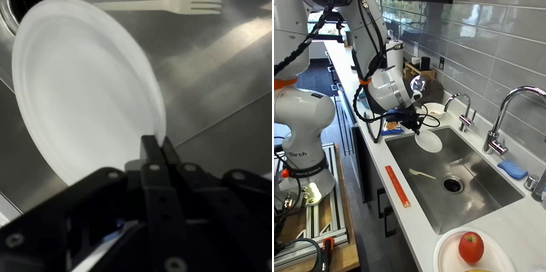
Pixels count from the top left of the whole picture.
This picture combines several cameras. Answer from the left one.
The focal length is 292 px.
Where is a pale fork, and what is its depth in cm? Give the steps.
Location: (163, 4)
Opposite edges: (100, 2), (222, 2)
Apparent size = 222 - 100 = 122 px
Real size ≈ 14.6 cm
Distance from the camera = focal length * real size / apparent size = 292 * 14.6 / 122 = 34.9 cm
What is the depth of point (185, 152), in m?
0.420
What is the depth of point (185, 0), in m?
0.339
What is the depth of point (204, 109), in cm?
38.2
